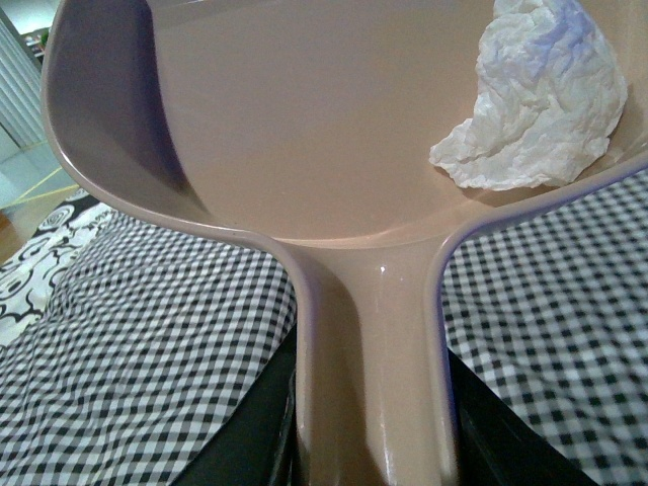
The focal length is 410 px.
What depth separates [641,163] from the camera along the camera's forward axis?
0.083 metres

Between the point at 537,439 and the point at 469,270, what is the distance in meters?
0.538

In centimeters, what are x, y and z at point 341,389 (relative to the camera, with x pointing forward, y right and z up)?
(8.1, 0.4, -2.8)

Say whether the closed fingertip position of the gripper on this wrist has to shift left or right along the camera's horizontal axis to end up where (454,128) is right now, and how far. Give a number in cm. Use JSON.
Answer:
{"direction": "right", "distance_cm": 4.2}

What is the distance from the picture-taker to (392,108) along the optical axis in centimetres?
17.8

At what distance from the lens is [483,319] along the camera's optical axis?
49.9 centimetres

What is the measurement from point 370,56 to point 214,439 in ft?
0.574

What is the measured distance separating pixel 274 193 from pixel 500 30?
0.105 m

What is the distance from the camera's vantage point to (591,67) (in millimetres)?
130

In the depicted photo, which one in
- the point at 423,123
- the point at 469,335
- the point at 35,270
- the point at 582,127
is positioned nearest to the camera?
the point at 582,127

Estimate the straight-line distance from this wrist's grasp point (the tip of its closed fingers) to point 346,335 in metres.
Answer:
0.014

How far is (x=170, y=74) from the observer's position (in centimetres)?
20.7

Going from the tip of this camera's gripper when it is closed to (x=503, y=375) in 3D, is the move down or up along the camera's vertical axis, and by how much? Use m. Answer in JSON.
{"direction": "down", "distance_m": 0.115}

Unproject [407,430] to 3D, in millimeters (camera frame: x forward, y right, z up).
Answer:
(75, 16, -34)

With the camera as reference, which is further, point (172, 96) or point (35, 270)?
point (35, 270)

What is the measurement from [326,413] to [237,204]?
0.123 m

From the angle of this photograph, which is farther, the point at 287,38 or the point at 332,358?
the point at 287,38

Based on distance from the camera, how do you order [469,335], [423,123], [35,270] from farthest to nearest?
[35,270] → [469,335] → [423,123]

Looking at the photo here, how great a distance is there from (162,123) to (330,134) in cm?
8.6

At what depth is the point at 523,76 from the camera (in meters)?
0.134

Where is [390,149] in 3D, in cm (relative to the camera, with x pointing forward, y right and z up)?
(17.4, 2.9, 4.3)

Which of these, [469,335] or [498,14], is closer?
[498,14]

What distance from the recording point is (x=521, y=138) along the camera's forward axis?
5.45 inches

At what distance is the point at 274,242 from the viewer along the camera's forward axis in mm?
91

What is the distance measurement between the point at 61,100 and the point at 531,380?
45.8 centimetres

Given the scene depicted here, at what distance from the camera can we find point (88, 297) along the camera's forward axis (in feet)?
2.255

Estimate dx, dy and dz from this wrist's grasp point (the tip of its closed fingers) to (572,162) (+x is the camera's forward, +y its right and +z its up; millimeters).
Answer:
(25, 70, 49)
